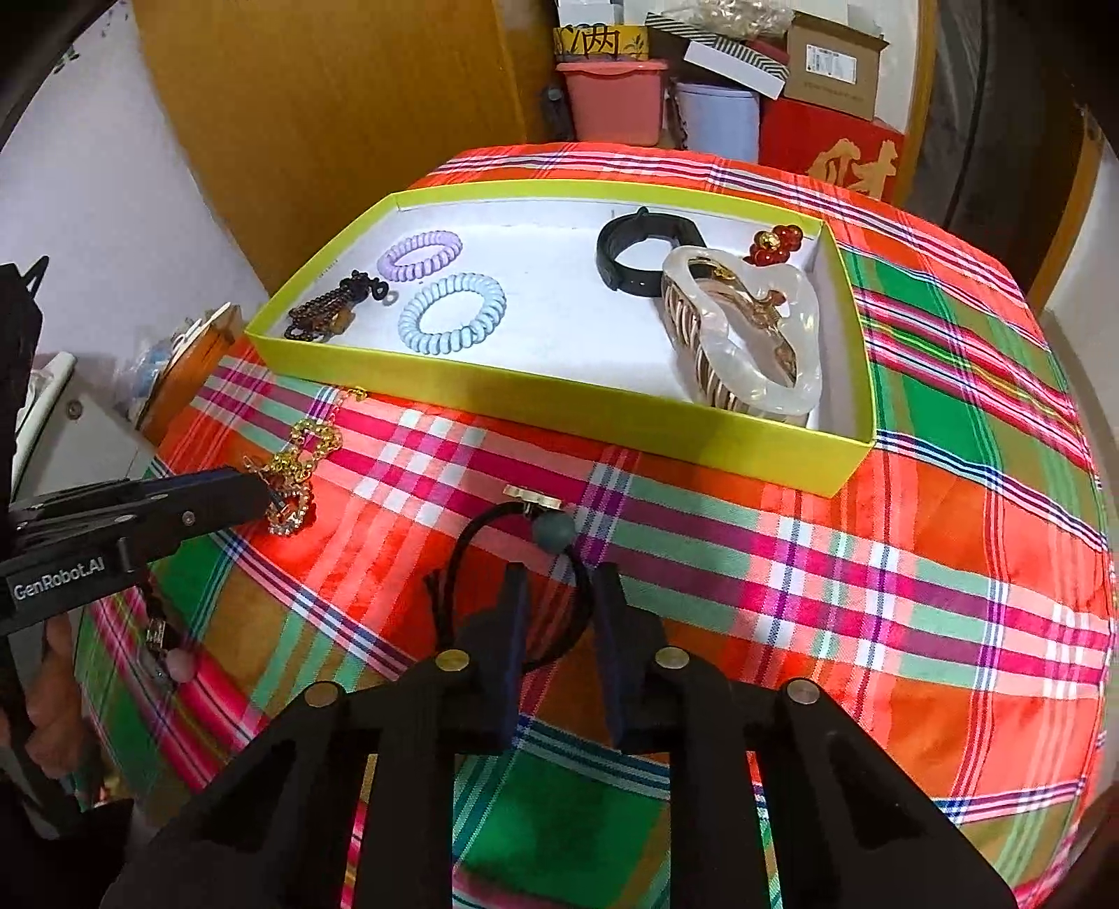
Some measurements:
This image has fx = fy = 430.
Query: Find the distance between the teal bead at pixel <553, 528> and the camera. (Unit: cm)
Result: 12.7 centimeters
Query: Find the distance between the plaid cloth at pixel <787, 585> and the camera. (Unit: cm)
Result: 11.6 centimeters
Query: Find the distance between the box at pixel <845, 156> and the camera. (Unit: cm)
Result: 65.6 centimeters
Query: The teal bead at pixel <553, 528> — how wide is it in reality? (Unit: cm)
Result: 1.3 centimeters
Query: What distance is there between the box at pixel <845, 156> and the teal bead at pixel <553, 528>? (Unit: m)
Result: 1.177 meters
